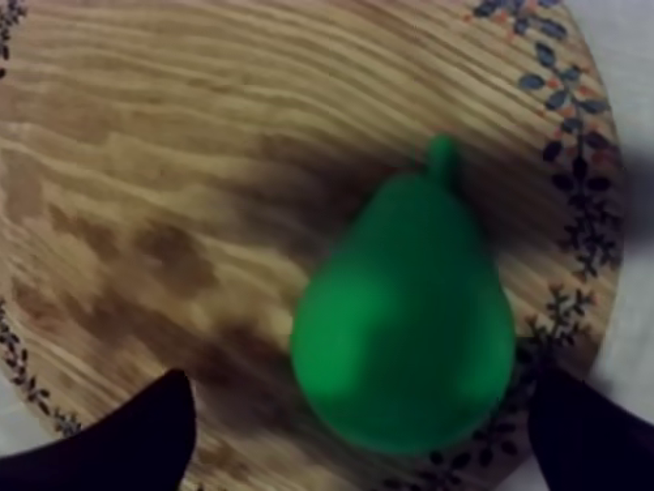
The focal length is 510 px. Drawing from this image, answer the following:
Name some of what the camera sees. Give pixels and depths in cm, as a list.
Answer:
- round wooden board (149, 196): 20.6 cm
- green pear (405, 327): 12.9 cm

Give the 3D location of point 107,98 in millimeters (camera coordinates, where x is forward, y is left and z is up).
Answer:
(200, 97, 64)

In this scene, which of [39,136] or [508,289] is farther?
[39,136]

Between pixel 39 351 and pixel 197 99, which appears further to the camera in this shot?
pixel 39 351

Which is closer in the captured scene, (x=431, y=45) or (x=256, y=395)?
(x=431, y=45)

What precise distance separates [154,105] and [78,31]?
5.7 centimetres

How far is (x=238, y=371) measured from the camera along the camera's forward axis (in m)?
0.21

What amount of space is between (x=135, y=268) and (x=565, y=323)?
0.18m

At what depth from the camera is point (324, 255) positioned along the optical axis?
0.626 feet

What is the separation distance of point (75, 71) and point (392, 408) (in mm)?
195

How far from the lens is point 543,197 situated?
0.520ft

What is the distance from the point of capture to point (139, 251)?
8.43 inches

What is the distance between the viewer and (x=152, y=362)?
0.23 meters

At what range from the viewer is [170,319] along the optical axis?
0.714ft

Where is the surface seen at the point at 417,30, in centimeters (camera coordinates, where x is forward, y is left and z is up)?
(16.1, -3.0, 7.4)

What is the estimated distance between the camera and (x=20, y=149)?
218 millimetres

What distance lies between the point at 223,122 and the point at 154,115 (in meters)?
0.03

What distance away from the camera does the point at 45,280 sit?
23.3 centimetres
